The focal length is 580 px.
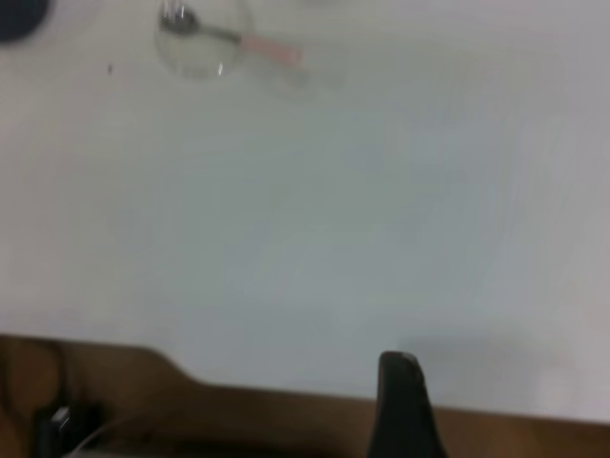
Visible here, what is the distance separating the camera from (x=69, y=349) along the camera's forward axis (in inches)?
47.46

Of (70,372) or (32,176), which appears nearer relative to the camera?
(32,176)

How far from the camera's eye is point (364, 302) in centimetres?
47.1

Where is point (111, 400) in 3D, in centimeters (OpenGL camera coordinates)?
(-38.1, -33.5, -118.3)

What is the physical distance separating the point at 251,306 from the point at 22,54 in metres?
0.312

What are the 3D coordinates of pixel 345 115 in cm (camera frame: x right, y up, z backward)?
(3.8, 10.1, -49.3)

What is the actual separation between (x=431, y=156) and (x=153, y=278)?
254mm

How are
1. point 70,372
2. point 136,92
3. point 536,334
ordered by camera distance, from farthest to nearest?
point 70,372, point 136,92, point 536,334

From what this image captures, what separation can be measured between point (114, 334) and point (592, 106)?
43.3 cm

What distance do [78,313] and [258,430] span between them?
2.410 feet

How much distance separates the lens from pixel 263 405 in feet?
3.782

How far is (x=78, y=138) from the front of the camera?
0.516 metres

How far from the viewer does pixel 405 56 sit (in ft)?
1.617

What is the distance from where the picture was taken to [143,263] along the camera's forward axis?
1.625 feet

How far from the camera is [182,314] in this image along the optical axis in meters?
0.486

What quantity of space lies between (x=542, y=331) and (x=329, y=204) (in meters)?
0.195

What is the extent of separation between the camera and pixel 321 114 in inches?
19.51

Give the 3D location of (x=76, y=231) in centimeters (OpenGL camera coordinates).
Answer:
(-19.3, 0.3, -50.5)

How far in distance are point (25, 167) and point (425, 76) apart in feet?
1.172

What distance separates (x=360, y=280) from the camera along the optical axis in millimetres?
474

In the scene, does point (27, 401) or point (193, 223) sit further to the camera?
point (27, 401)

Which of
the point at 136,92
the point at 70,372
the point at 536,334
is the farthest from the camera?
the point at 70,372
